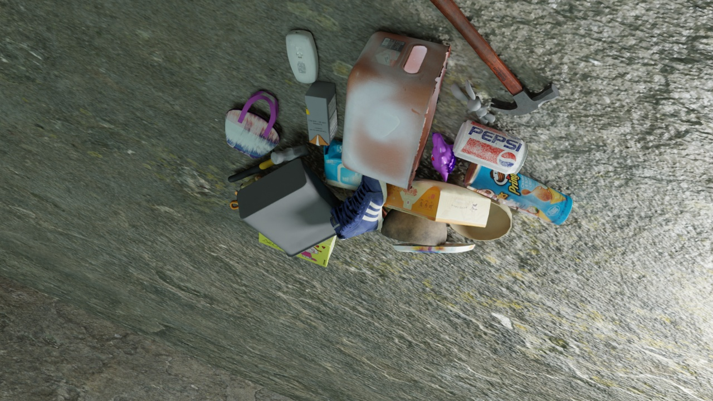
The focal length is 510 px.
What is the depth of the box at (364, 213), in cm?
133.4
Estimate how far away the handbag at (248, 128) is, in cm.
121.2
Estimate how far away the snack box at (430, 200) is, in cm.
112.4
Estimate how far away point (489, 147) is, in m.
1.009
